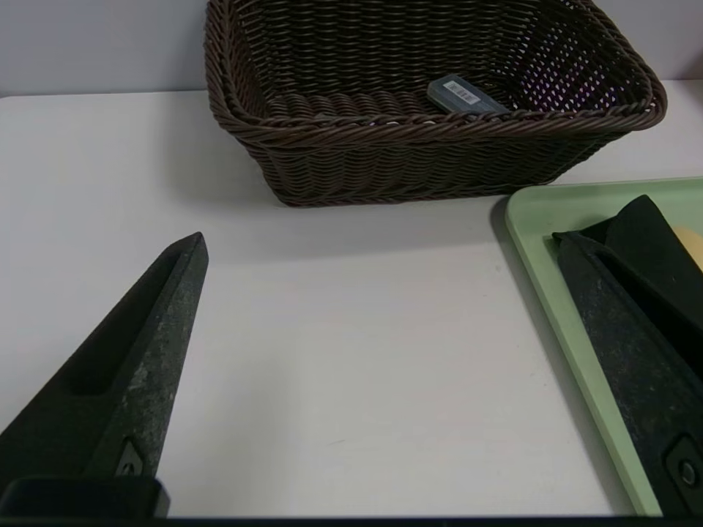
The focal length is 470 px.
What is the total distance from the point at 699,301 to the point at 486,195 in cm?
15.9

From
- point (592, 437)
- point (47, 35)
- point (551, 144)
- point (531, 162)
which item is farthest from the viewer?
point (47, 35)

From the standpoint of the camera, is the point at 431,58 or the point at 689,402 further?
the point at 431,58

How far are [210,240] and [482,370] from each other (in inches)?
8.08

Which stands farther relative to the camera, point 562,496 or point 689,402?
point 562,496

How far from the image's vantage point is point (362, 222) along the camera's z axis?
1.173ft

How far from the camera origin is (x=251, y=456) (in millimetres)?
254

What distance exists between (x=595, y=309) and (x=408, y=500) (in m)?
0.184

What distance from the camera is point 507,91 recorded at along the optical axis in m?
0.446

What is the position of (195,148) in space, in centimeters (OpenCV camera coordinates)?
(-13.2, -9.7, 39.4)

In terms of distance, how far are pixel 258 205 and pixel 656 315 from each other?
305mm

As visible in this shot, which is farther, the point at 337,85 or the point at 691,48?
the point at 691,48

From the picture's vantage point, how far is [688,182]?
0.393 meters

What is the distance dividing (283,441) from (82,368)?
0.661 feet

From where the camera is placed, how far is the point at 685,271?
298 mm

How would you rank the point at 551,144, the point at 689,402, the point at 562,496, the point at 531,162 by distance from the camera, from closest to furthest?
the point at 689,402 < the point at 562,496 < the point at 551,144 < the point at 531,162

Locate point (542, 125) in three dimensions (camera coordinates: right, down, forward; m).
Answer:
(0.115, -0.083, 0.286)

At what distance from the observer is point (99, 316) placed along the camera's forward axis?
0.972ft

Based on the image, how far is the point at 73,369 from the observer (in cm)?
7.5

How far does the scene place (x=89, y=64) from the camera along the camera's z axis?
406 mm

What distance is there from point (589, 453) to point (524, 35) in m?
0.347

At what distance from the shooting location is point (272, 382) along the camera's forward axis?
0.279 metres

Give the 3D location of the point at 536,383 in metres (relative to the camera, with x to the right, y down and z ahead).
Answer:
(0.113, 0.073, 0.290)
